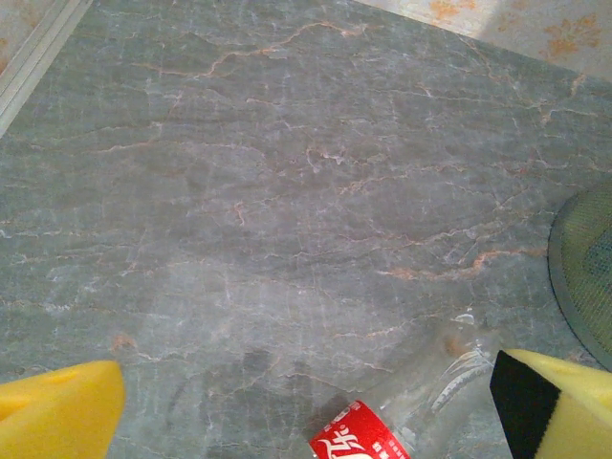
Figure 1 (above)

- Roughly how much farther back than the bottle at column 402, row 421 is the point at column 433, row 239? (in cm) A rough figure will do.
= 6
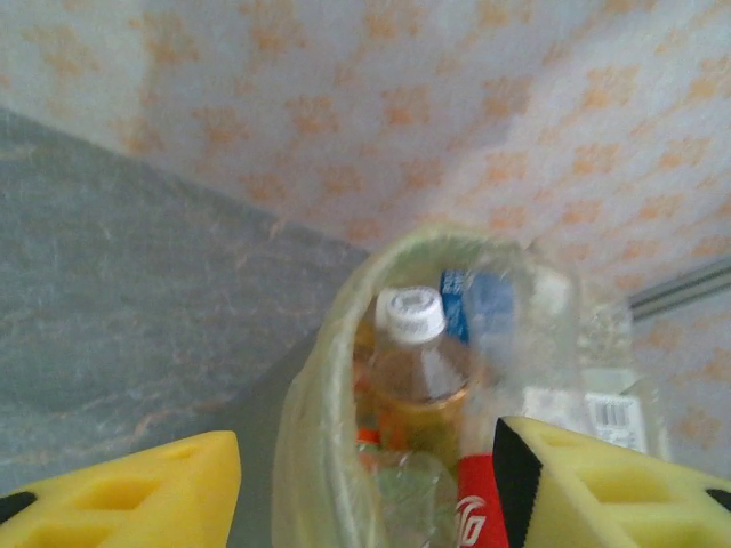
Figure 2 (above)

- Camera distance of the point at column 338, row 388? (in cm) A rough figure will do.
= 19
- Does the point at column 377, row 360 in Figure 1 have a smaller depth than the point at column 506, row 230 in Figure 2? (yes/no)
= Yes
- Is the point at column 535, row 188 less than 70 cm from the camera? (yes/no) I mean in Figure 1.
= Yes
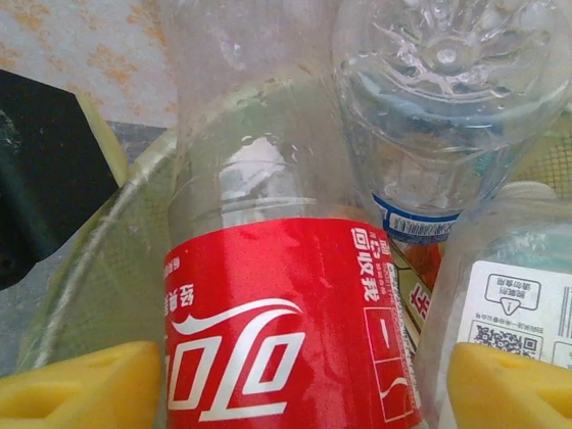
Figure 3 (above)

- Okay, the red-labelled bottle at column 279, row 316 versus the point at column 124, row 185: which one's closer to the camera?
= red-labelled bottle at column 279, row 316
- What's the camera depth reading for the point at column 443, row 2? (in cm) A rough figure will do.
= 11
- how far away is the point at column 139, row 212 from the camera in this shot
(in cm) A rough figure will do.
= 16
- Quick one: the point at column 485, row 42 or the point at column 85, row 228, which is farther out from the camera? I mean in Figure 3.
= point at column 85, row 228
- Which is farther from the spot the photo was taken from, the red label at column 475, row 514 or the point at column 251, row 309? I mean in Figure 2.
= point at column 251, row 309
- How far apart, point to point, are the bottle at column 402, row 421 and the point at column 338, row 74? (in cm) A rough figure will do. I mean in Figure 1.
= 34
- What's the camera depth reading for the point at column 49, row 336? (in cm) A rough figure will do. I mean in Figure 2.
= 38
